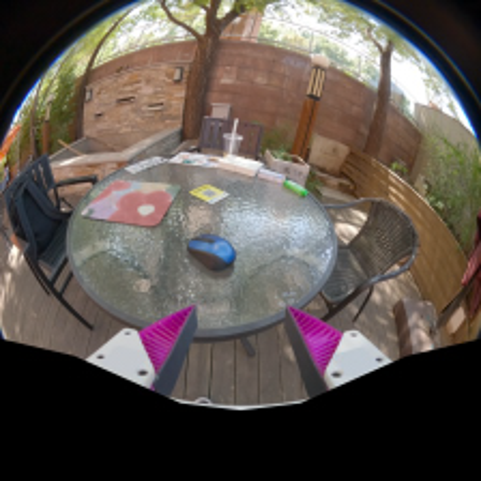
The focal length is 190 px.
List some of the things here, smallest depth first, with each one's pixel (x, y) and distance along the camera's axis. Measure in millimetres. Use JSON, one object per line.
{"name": "blue computer mouse", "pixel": [213, 252], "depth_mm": 319}
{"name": "floral mouse pad", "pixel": [138, 202], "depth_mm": 435}
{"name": "yellow card", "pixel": [211, 194], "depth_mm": 523}
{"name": "green marker", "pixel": [290, 185], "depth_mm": 638}
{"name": "paper sheet", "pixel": [151, 162], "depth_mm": 655}
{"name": "clear plastic cup", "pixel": [230, 142], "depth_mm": 734}
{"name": "black metal chair", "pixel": [387, 245], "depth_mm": 798}
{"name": "black metal chair", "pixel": [213, 129], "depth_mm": 1239}
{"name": "wooden lamp post", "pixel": [310, 108], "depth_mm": 1785}
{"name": "planter box", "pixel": [297, 172], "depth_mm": 1852}

